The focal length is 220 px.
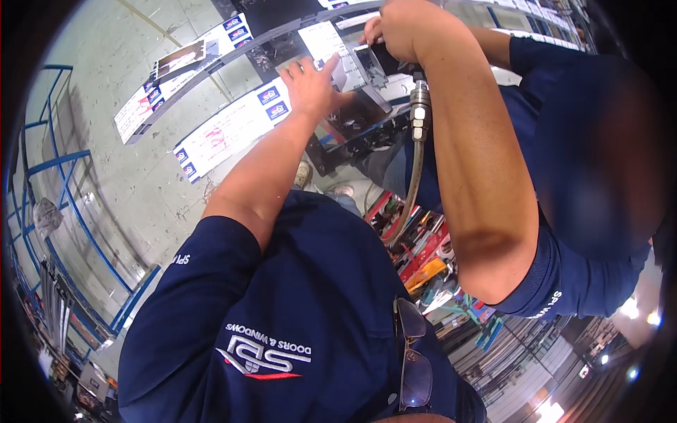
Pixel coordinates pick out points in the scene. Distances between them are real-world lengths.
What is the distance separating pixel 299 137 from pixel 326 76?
159 mm

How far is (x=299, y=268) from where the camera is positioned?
22.5 centimetres

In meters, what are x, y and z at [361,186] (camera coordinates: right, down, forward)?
(0.161, -0.200, 1.462)

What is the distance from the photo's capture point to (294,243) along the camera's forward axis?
0.285 m

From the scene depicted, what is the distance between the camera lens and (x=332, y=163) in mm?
537

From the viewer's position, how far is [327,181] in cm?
138.6

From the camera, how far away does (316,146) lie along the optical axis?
0.509m

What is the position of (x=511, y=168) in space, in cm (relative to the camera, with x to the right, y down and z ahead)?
(14.0, -3.8, 12.9)

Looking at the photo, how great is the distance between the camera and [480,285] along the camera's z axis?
0.590 ft

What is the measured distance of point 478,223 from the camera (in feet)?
0.521

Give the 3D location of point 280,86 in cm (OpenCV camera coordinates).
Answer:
(-12.2, -27.7, 39.2)

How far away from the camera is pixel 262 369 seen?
0.380ft

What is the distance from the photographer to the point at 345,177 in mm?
1430
